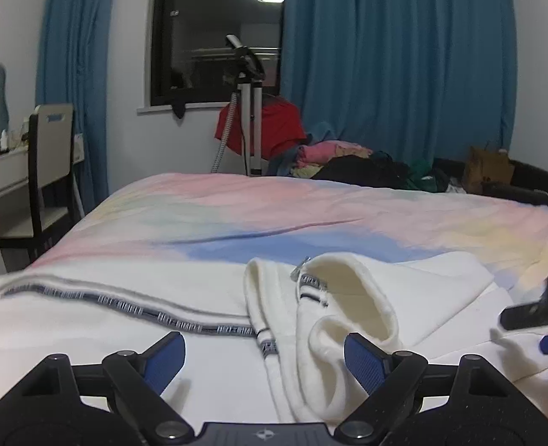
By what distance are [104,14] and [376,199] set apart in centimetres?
202.6

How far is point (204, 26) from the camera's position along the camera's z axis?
5.763 feet

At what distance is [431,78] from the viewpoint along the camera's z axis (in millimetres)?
1720

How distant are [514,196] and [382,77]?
3.451ft

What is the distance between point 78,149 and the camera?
1.66 metres

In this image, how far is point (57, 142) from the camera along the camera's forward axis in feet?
4.08

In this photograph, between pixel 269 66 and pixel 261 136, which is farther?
pixel 269 66

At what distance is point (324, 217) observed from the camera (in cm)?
60.3

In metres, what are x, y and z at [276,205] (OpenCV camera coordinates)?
(0.006, -0.036, 0.649)

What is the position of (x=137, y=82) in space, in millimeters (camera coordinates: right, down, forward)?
(-869, -934, 1783)

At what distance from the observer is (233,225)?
0.54 meters

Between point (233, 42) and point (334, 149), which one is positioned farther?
point (334, 149)

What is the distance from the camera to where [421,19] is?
156.8 centimetres

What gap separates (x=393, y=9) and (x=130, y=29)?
1.65 m

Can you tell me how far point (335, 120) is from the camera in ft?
5.91

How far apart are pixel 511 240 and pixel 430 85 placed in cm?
157.0

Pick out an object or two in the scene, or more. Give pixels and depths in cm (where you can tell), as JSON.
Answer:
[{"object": "chair", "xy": [47, 178], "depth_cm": 121.1}, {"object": "white zip-up sweatshirt", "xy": [84, 334]}, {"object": "tripod", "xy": [248, 105], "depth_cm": 127.1}, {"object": "pastel bedspread", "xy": [304, 215], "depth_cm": 60.4}]
